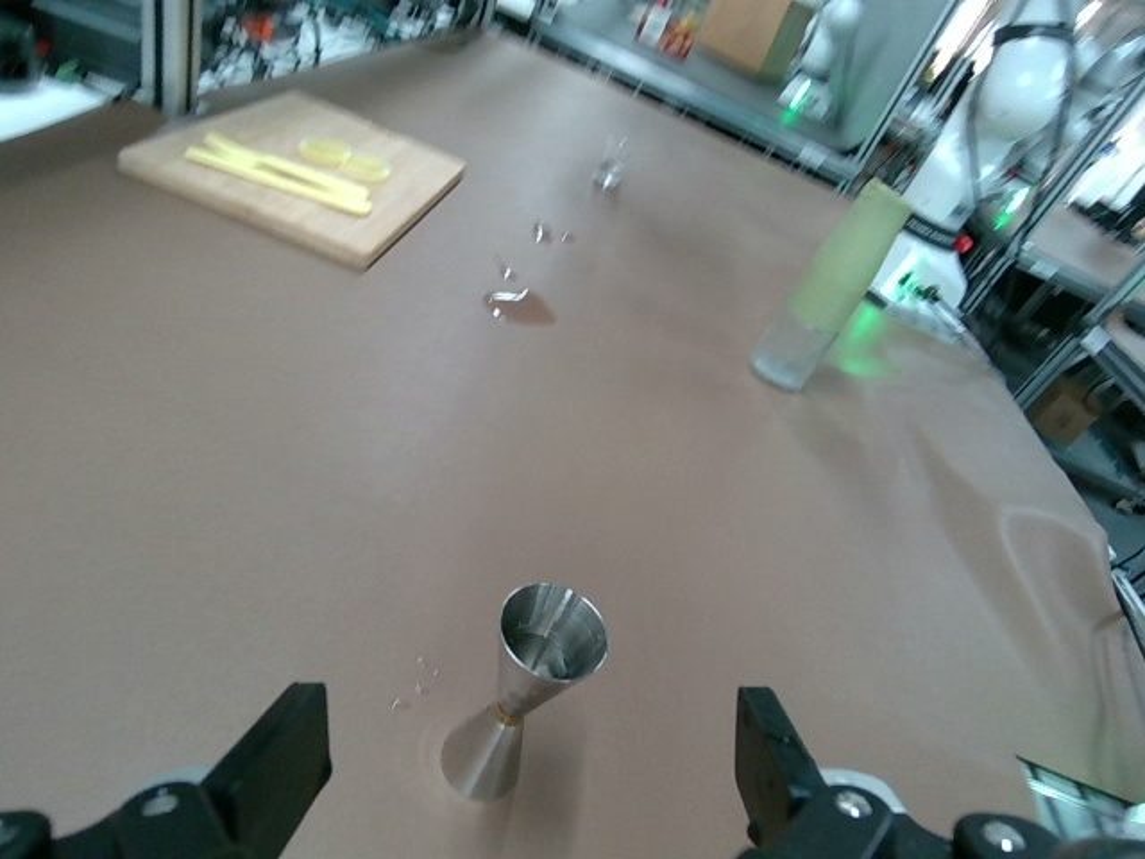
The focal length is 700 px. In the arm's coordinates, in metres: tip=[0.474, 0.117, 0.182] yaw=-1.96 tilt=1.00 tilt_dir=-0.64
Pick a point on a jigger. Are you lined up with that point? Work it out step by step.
Jigger: pixel (555, 639)
Going straight down, the gripper lands: below the image
Error right in the image ≈ 0.038 m
Error up in the image ≈ 0.088 m
Image right, in the arm's axes = (cos(yaw), sin(yaw)) = (cos(-1.96), sin(-1.96)) = (-0.379, -0.925)
Image up, in the arm's axes = (-sin(yaw), cos(yaw)) = (0.925, -0.379)
Move = error right · image right + error up · image up = 0.038 · (-0.379, -0.925) + 0.088 · (0.925, -0.379) = (0.067, -0.069) m
New position = tip + move = (0.474, 0.117) + (0.067, -0.069) = (0.541, 0.048) m
Distance to move = √(0.067² + (-0.069)²) = 0.096 m
Lined up (within 0.02 m)? 0.096 ≥ 0.02, so no
